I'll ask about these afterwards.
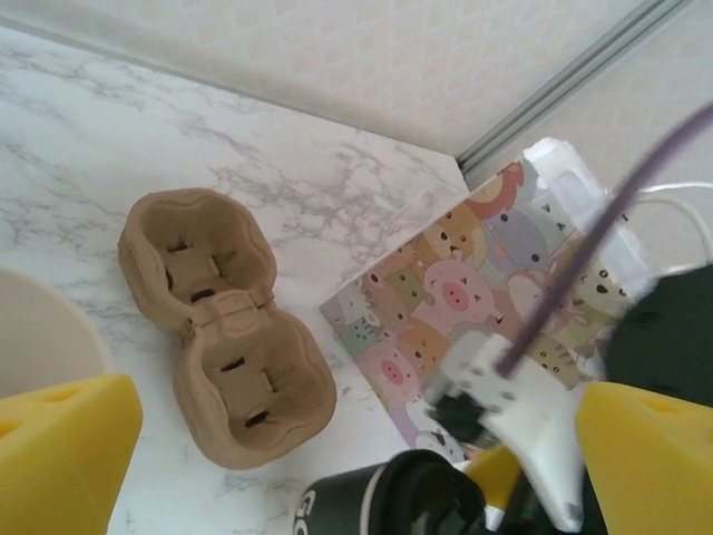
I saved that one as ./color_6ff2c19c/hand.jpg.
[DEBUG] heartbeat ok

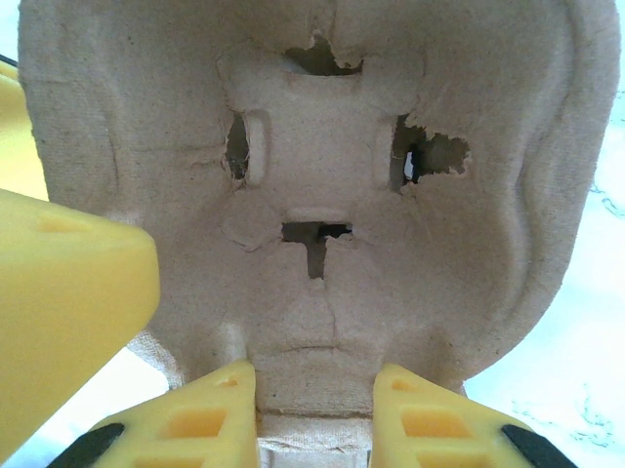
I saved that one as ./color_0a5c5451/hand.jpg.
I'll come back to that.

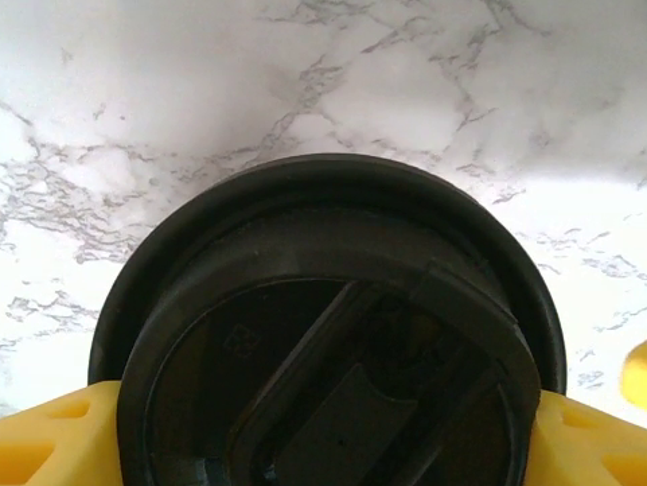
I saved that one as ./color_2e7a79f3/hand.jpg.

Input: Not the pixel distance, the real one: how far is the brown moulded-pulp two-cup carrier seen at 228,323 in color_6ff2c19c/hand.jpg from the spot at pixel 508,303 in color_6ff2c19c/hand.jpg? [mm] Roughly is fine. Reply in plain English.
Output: roughly 212 mm
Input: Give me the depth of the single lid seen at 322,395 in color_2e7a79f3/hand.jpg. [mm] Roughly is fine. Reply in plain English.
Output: The camera is 80 mm from the single lid seen at 322,395 in color_2e7a79f3/hand.jpg.
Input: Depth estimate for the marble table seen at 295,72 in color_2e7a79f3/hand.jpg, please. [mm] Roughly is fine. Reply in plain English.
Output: About 217 mm from the camera.
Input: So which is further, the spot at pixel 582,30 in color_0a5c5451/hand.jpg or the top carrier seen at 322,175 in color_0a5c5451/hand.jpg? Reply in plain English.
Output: The farther one is the top carrier seen at 322,175 in color_0a5c5451/hand.jpg.
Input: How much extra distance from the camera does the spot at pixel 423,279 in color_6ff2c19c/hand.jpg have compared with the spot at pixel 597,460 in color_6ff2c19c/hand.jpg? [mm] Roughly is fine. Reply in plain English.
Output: It's 291 mm deeper.
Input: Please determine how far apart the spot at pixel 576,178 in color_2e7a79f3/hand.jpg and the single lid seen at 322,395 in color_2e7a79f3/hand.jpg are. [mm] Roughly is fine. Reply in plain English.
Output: Close to 209 mm.
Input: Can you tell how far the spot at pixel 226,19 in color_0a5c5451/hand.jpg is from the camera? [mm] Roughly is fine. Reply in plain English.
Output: Approximately 85 mm.
